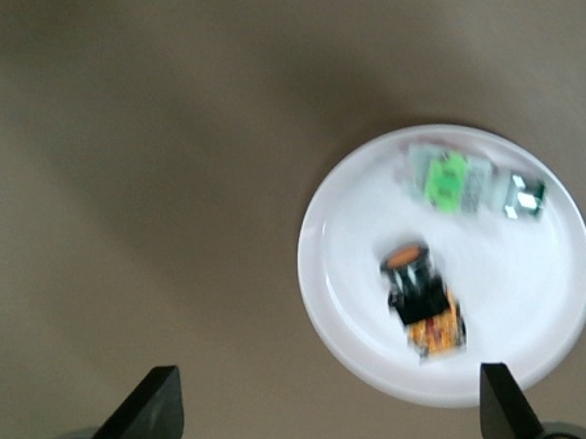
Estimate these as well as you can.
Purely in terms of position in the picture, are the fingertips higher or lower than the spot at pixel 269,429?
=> In the picture, the fingertips appear higher than the spot at pixel 269,429.
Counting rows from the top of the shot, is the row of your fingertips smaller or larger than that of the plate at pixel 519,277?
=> The row number is larger for the fingertips.
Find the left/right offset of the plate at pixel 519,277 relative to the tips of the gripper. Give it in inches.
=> 4.5 in right to line up with the plate at pixel 519,277.
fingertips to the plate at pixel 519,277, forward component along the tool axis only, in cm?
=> Still 16.2 cm.
